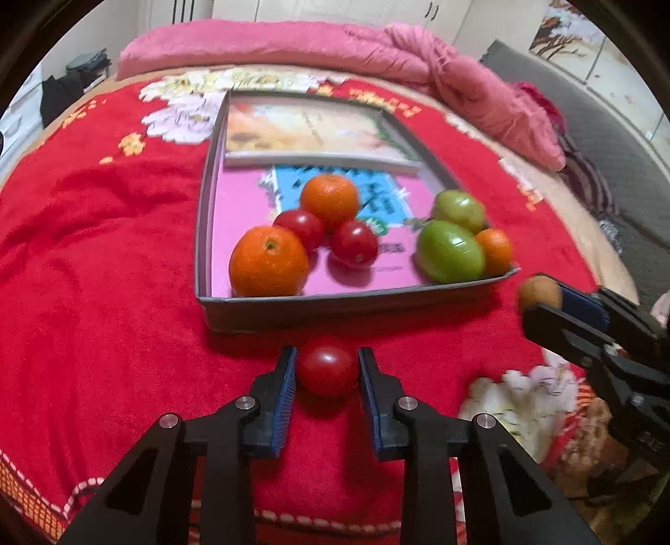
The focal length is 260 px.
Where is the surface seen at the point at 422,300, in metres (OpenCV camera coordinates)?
(0.056, 0.008, 0.149)

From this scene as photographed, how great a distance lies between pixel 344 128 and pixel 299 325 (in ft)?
0.80

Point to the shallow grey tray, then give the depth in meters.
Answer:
(348, 300), 0.121 meters

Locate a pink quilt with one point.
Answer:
(335, 46)

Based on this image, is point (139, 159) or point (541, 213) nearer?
point (139, 159)

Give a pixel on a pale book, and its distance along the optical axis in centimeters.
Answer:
(310, 134), 23.5 centimeters

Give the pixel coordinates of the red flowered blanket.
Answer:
(96, 268)

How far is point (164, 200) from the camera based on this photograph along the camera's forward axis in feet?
0.53

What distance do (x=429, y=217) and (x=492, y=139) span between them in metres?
0.58

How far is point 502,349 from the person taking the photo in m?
0.17

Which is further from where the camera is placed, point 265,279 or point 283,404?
point 265,279

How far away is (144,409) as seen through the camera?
9.1 centimetres

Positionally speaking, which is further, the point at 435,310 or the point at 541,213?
the point at 541,213

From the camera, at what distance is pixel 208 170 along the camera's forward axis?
5.84 inches

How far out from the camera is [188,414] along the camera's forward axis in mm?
98

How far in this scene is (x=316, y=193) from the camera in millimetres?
153

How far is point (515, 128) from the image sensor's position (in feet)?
1.60

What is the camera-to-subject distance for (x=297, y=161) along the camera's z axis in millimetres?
208

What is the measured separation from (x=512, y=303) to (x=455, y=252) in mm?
101

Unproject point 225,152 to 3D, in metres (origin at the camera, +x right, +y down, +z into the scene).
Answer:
(-0.088, -0.113, 0.184)

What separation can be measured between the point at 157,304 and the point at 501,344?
238mm
